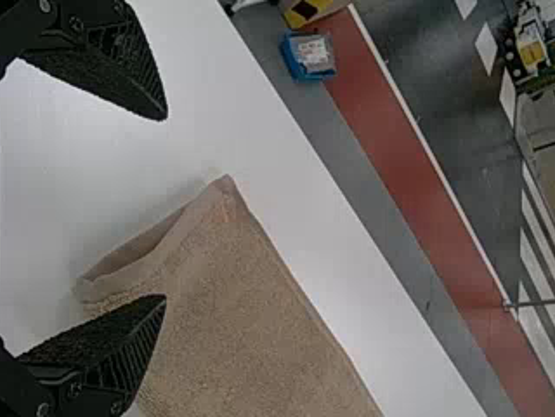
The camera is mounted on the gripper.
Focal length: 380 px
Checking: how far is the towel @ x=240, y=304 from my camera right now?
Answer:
Estimated at 12.9 inches.
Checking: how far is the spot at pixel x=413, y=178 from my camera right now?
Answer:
Estimated at 99.7 inches.
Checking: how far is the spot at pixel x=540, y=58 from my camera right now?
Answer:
Estimated at 231.7 inches.
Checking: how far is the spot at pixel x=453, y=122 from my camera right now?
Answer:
Estimated at 137.2 inches.
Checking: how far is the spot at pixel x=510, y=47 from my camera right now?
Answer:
Estimated at 243.3 inches.
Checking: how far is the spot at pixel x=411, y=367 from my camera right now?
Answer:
Estimated at 18.9 inches.
